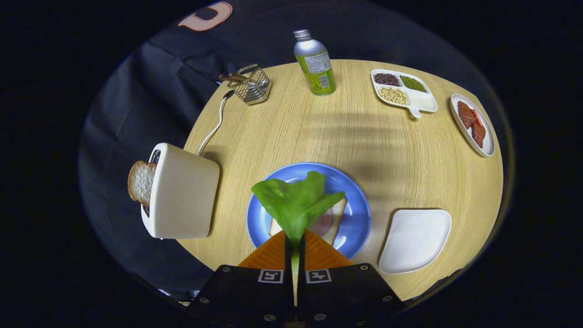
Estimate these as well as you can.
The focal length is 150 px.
(1) Could you figure out which of the spot at pixel <278, 247> and the bottle at <314, 64> is farther away?
A. the bottle at <314, 64>
B. the spot at pixel <278, 247>
Solution: A
(2) Find which of the blue plate at <353, 218> and the spot at pixel <207, 223> lies farther from the camera.
A. the blue plate at <353, 218>
B. the spot at pixel <207, 223>
Solution: B
(3) Work out how far the spot at pixel <411, 192> is from the camera's viewpoint.
A. 37.7 centimetres
B. 72.9 centimetres
C. 19.5 centimetres
D. 10.1 centimetres
Solution: C
(4) Okay, how far behind the spot at pixel <256, 217> does the spot at pixel <242, 122> sit?
A. 5.4 centimetres
B. 11.7 centimetres
C. 25.3 centimetres
D. 2.5 centimetres
Solution: B
(5) From the camera, how far is the toaster at <182, 192>?
A. 48.8 centimetres
B. 22.8 centimetres
C. 10.6 centimetres
Solution: B
(6) What's the extra depth of the spot at pixel <248, 107> beyond the spot at pixel <288, 230>?
A. 54.4 centimetres
B. 25.9 centimetres
Solution: B
